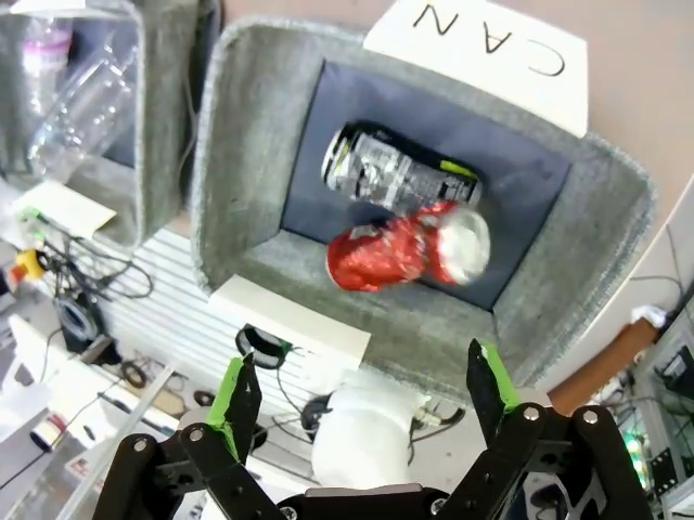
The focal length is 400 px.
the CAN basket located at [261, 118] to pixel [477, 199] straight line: 16.6 cm
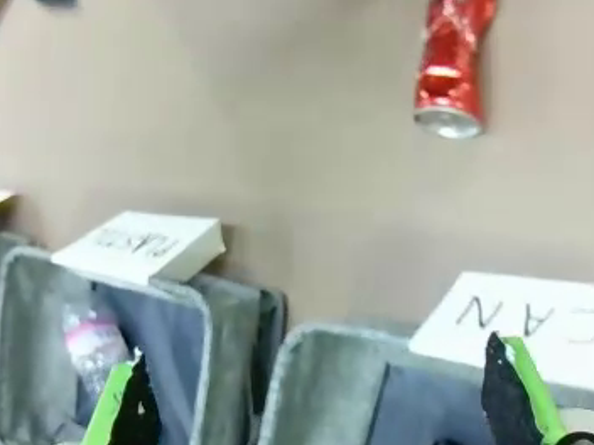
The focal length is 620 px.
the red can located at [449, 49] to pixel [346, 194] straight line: 14.1 cm
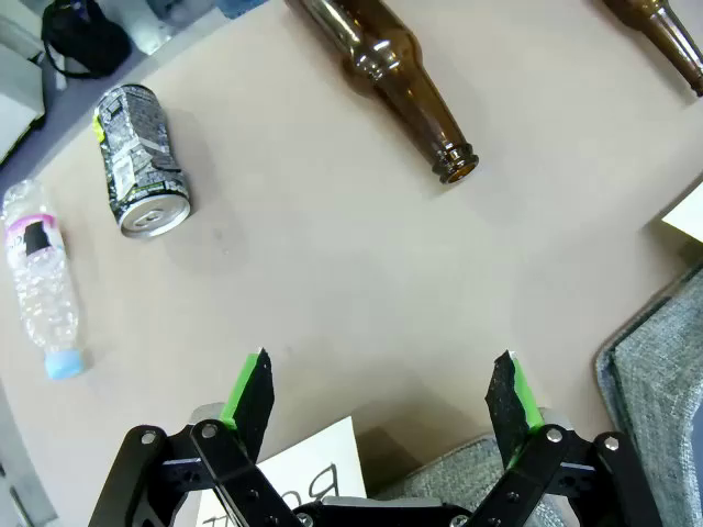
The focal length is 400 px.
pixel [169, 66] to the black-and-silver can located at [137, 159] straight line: 12.4 cm
